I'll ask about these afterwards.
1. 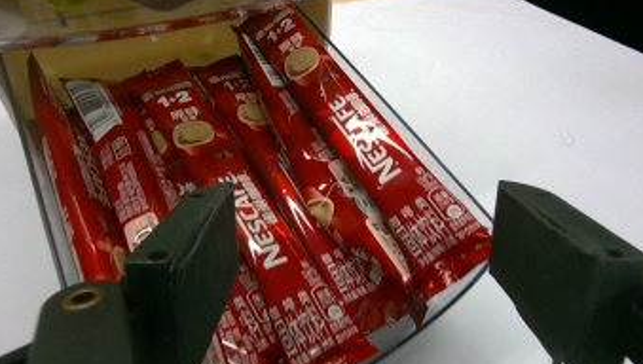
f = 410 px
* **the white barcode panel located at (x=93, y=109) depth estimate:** 16 centimeters
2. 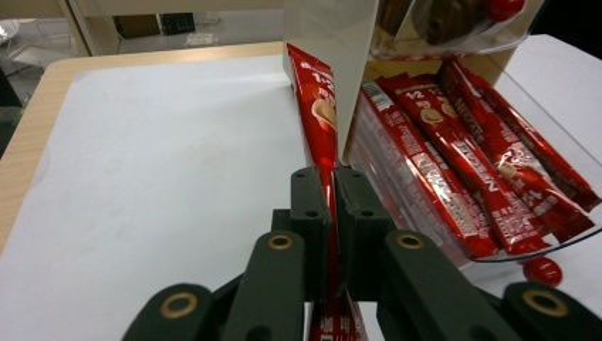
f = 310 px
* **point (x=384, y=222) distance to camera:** 8 centimeters
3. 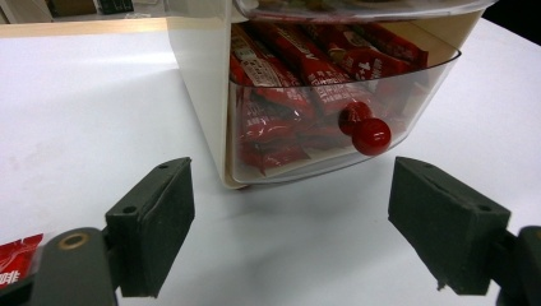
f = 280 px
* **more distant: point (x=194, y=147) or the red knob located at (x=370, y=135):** point (x=194, y=147)
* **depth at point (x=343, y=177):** 18 centimeters
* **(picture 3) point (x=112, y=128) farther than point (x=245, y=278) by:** 6 centimeters
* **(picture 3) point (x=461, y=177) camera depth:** 19 centimeters
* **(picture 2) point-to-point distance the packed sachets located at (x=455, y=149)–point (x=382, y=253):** 15 centimeters
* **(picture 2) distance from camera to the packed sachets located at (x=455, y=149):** 19 centimeters
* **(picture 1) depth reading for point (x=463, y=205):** 13 centimeters
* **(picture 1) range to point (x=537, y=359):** 17 centimeters
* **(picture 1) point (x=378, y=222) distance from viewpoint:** 14 centimeters
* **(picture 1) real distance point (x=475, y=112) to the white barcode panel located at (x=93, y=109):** 24 centimeters
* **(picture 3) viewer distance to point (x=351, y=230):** 16 centimeters
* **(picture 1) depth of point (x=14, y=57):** 15 centimeters
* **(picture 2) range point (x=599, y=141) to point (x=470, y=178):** 24 centimeters
